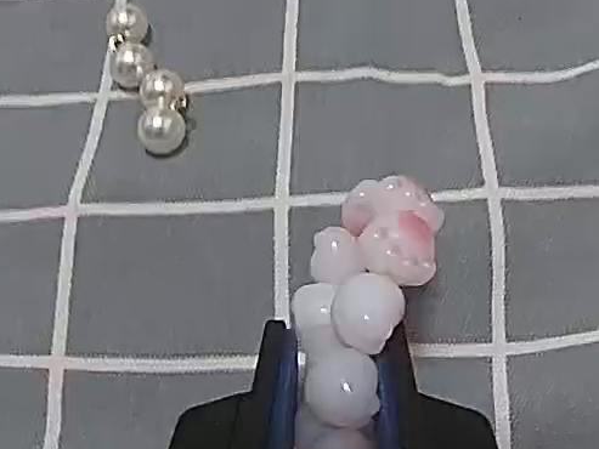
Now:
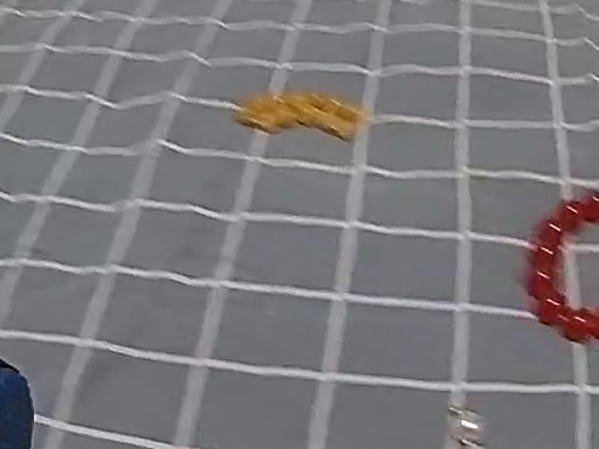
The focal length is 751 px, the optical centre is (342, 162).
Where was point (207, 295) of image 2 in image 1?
out of view
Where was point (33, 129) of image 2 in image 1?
out of view
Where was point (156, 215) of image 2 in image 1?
out of view
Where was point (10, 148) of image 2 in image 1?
out of view
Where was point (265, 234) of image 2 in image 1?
out of view
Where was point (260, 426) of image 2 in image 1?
out of view
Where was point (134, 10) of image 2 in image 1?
out of view
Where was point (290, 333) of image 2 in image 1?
out of view
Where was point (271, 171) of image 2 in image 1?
out of view
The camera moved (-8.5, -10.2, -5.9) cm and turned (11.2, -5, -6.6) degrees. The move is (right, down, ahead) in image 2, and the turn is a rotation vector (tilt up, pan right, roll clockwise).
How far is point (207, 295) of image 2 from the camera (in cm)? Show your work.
Match in image 1: out of view, so can't triangulate
Estimated depth ≈ 30.5 cm
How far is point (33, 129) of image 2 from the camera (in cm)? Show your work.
Match in image 1: out of view, so can't triangulate
Estimated depth ≈ 37.6 cm
